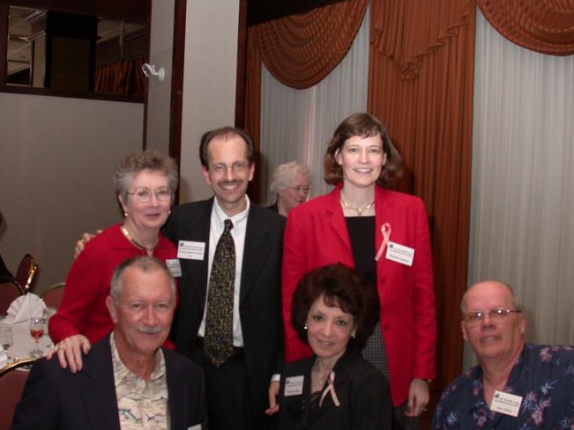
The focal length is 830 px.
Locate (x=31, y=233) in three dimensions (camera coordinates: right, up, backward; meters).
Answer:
(-2.72, -0.19, -8.87)

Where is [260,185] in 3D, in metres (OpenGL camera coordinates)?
(-0.28, 0.31, -8.80)

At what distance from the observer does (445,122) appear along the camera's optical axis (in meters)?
6.43

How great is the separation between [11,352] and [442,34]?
4.01m

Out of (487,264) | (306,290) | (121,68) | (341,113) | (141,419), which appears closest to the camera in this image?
(141,419)

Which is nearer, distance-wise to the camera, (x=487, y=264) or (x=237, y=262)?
(x=237, y=262)

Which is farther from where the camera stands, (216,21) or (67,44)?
(67,44)

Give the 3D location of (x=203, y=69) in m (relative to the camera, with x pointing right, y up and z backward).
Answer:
(-0.65, 1.12, -6.45)

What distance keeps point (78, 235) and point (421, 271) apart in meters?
6.66

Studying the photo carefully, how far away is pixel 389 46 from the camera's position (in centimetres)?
695

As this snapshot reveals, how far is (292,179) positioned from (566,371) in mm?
3375

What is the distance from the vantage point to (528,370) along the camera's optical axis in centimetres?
258

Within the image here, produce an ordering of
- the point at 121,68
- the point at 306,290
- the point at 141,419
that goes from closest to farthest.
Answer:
the point at 141,419 < the point at 306,290 < the point at 121,68

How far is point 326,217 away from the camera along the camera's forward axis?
10.0 feet

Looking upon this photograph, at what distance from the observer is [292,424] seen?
2693 millimetres

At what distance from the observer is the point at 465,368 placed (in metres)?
6.38

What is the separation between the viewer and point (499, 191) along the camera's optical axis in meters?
6.12

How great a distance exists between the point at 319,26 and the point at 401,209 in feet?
16.6

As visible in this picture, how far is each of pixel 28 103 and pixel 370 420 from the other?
23.4 feet

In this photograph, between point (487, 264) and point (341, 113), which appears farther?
point (341, 113)

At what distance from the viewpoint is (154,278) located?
94.6 inches

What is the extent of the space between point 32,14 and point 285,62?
2.80 metres

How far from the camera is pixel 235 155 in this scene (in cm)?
299
